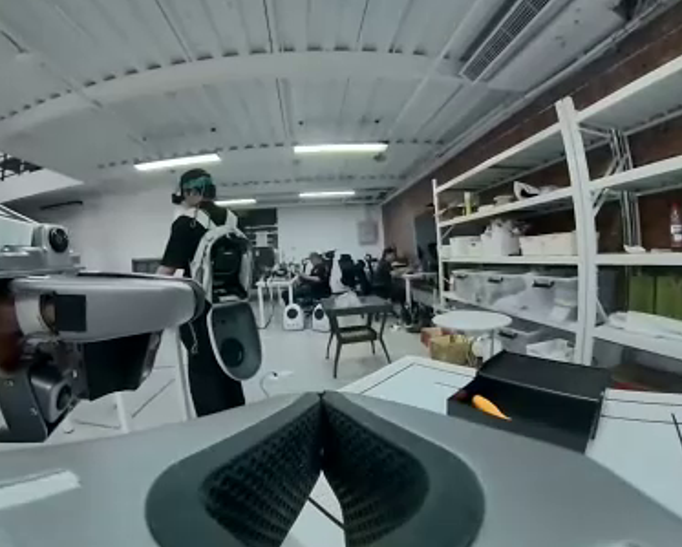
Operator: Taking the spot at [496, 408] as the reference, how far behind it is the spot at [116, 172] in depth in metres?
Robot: 3.27 m
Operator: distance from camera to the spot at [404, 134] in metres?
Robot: 4.01 m
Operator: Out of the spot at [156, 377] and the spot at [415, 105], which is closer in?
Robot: the spot at [156, 377]
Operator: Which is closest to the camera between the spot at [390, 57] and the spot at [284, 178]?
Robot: the spot at [390, 57]
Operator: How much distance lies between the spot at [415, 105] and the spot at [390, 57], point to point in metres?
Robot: 1.12 m
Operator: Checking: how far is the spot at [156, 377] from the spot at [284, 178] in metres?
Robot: 4.22 m
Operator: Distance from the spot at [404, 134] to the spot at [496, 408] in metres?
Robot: 4.36 m
